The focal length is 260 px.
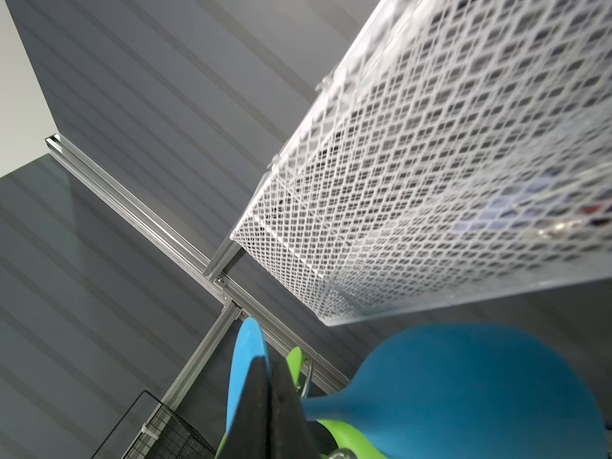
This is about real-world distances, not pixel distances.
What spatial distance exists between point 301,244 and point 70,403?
22.10 inches

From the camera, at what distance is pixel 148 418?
46.0 cm

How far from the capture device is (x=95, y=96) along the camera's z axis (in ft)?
1.230

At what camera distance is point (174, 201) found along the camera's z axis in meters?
0.491

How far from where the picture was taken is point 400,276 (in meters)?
0.144

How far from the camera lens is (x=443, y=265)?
0.129 meters

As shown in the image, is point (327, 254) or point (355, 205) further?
point (327, 254)

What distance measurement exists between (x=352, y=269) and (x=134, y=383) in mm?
546

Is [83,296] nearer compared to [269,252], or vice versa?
[269,252]

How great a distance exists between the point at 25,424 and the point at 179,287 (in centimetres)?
31.7

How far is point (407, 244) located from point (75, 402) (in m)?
0.611

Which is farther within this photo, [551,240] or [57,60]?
[57,60]

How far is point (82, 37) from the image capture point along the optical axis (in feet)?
0.982

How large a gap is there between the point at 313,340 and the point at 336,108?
60.2 cm

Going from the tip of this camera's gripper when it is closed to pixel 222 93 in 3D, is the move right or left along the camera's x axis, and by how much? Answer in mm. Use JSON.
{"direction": "left", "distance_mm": 78}

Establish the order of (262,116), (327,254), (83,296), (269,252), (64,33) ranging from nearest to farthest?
(327,254)
(269,252)
(262,116)
(64,33)
(83,296)

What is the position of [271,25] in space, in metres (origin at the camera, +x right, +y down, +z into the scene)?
(-0.029, -0.157, 0.205)

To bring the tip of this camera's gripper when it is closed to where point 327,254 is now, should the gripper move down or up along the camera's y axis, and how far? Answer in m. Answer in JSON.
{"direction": "up", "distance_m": 0.035}

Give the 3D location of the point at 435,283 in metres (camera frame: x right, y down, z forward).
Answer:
(0.061, 0.025, 0.136)

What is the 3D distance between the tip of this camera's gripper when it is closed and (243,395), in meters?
0.026

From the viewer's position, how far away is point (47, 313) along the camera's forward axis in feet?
1.417

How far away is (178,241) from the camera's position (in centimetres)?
58.1

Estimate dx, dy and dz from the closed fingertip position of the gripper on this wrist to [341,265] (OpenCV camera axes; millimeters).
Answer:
(34, -28, 64)

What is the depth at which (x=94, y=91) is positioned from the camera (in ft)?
1.203

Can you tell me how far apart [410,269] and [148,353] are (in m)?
0.567

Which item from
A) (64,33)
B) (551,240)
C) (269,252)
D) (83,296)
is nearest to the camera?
(551,240)

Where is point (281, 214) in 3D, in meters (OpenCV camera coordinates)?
(-0.015, -0.008, 0.148)
